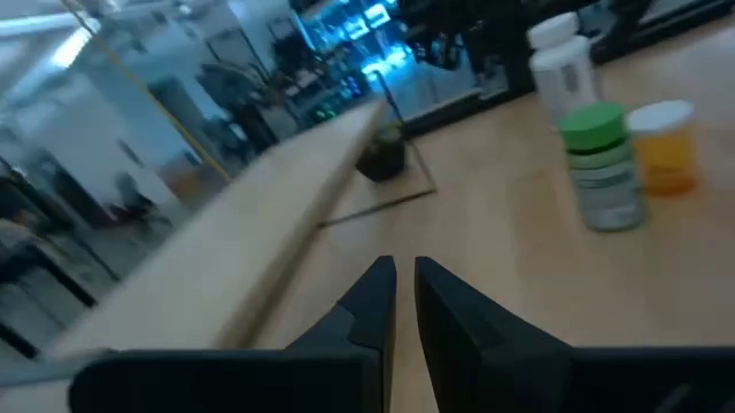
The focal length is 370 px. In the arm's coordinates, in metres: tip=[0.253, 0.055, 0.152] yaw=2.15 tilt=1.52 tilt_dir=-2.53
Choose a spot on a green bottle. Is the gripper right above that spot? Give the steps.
Green bottle: pixel (598, 166)
Going straight down, the gripper lands: below the picture
Offset right in the picture: about 0.129 m
Offset up in the picture: about 0.171 m
Picture right, in the arm's axes = (cos(yaw), sin(yaw)) = (cos(2.15), sin(2.15)) = (-0.547, 0.837)
Picture up, in the arm's axes = (-sin(yaw), cos(yaw)) = (-0.837, -0.547)
Move = offset right * picture right + offset up * picture up = 0.129 * (-0.547, 0.837) + 0.171 * (-0.837, -0.547) = (-0.214, 0.014) m
Goal = tip + move = (0.253, 0.055) + (-0.214, 0.014) = (0.039, 0.069) m
Distance to move = sqrt((-0.214)^2 + 0.014^2) = 0.214 m
Lined up (within 0.02 m)? 0.214 >= 0.02, so no
